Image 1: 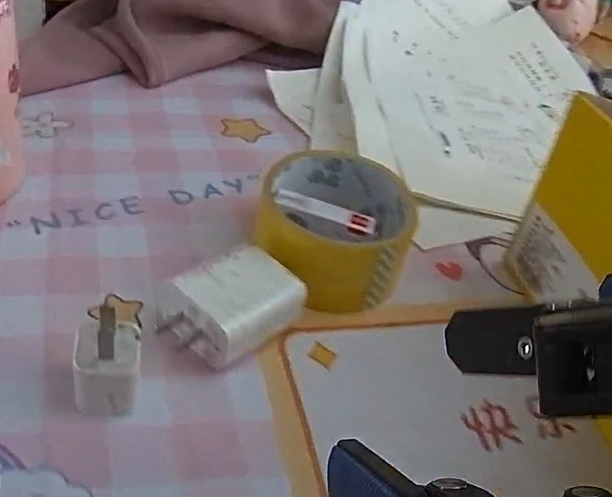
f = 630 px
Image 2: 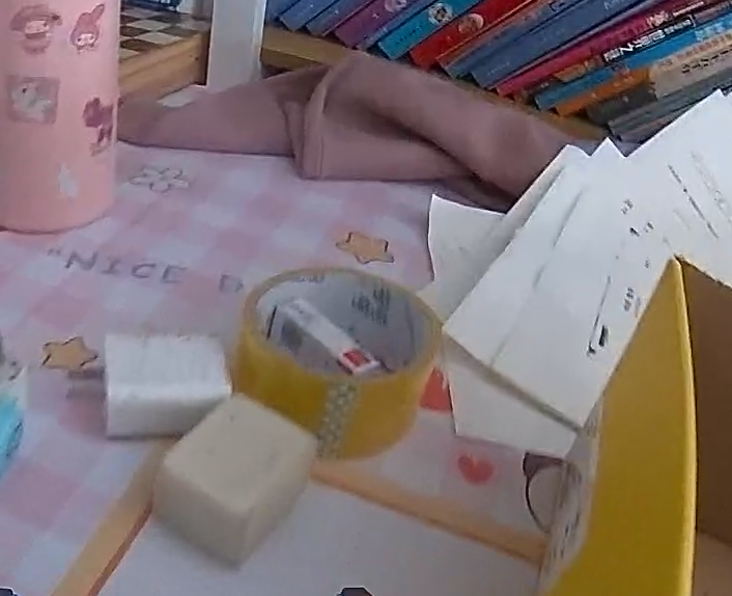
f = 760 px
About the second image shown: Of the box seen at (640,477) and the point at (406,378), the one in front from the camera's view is the box seen at (640,477).
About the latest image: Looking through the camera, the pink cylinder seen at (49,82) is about 36.8 cm away.
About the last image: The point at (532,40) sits 65.0 cm from the camera.
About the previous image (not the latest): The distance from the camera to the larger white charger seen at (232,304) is 27.1 cm.
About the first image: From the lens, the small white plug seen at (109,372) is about 22.8 cm away.
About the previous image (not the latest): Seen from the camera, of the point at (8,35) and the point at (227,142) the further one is the point at (227,142).
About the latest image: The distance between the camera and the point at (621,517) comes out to 22.3 cm.
